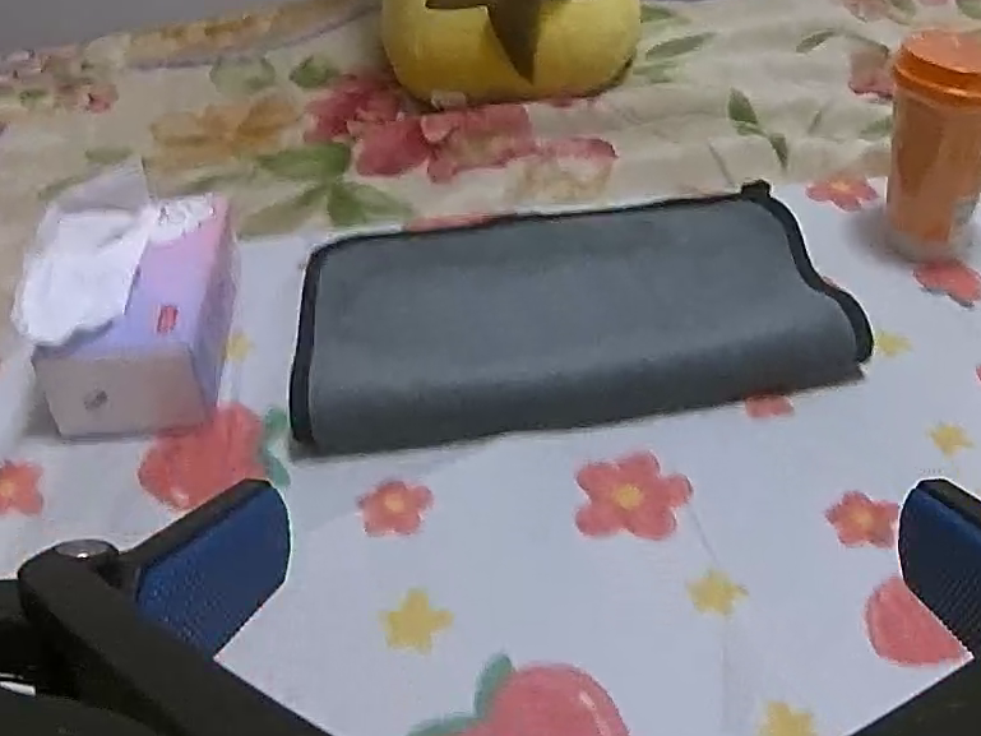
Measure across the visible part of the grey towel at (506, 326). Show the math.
Actual span ≈ 29.2 cm
Endpoints: (296, 354), (826, 284)
Apparent span = √((826 - 296)² + (354 - 284)²) = 535 px
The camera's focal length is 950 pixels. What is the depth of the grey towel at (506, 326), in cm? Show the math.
Distance = focal length × actual span / apparent span = 950 × 29.2 / 535 = 51.9 cm
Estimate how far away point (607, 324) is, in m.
0.503
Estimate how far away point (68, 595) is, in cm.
8.0
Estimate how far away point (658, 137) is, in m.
0.767
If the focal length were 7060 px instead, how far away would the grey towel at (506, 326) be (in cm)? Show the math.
Distance = focal length × actual span / apparent span = 7060 × 29.2 / 535 = 385.3 cm
